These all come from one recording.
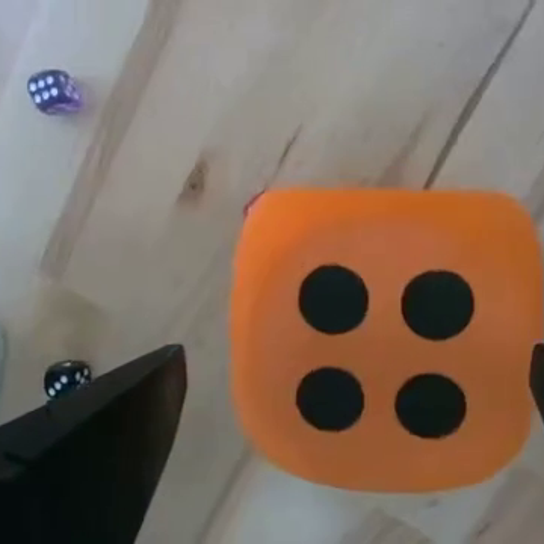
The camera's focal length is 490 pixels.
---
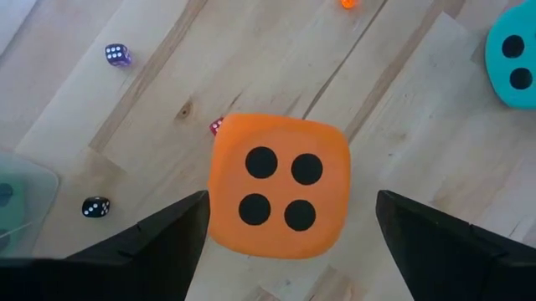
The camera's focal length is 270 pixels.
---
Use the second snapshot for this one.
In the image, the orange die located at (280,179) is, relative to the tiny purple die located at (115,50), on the right.
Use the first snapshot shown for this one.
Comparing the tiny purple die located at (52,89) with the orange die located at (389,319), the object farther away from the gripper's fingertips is the tiny purple die.
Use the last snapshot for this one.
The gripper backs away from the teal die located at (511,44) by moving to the left.
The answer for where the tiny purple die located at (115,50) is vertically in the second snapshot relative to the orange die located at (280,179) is up.
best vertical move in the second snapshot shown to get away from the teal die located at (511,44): down
